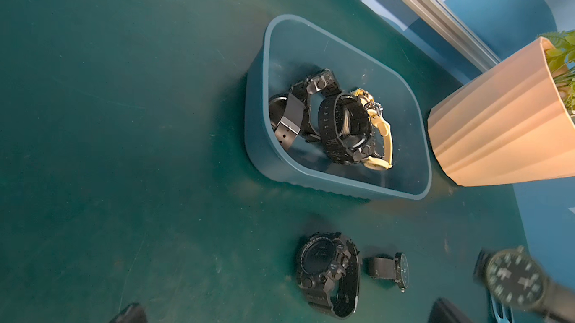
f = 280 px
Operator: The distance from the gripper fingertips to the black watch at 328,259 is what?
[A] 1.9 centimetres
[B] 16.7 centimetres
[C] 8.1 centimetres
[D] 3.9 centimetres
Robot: B
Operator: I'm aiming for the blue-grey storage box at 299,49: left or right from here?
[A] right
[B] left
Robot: A
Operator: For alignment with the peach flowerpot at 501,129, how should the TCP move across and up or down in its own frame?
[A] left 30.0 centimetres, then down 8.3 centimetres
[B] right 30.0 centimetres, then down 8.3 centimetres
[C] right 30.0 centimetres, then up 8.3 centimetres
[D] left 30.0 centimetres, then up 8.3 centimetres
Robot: B
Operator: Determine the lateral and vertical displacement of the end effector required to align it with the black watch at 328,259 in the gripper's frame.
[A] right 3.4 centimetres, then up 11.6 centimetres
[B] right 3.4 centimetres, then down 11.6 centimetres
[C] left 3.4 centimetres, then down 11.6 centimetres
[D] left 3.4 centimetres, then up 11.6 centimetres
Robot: B
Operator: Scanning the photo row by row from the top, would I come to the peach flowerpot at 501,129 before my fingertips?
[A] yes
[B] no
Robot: A
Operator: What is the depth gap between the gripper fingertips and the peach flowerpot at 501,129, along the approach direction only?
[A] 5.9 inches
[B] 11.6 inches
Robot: B
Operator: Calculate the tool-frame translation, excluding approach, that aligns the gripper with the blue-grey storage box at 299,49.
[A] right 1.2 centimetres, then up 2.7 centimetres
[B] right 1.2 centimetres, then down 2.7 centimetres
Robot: A
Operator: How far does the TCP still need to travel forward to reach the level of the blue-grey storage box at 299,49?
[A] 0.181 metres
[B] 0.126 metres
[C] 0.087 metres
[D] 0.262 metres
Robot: D
